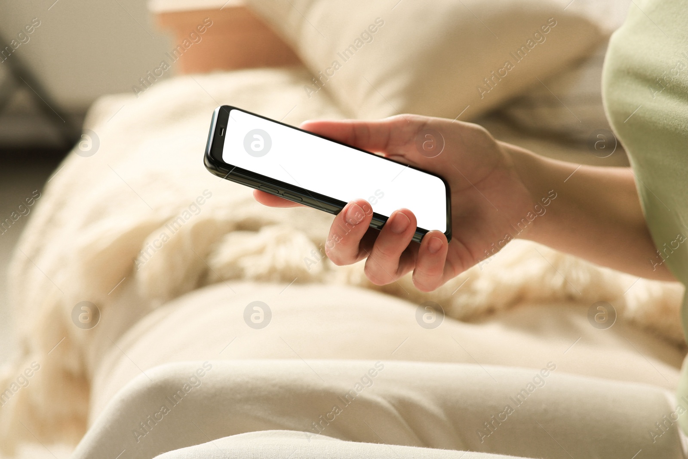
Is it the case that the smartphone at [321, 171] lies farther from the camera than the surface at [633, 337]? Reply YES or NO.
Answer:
NO
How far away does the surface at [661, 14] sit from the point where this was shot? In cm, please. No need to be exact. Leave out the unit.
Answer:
33
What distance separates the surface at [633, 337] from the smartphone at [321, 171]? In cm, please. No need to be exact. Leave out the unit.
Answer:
24
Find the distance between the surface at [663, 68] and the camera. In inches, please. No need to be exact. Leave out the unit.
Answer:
13
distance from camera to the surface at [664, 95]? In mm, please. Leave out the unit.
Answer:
320
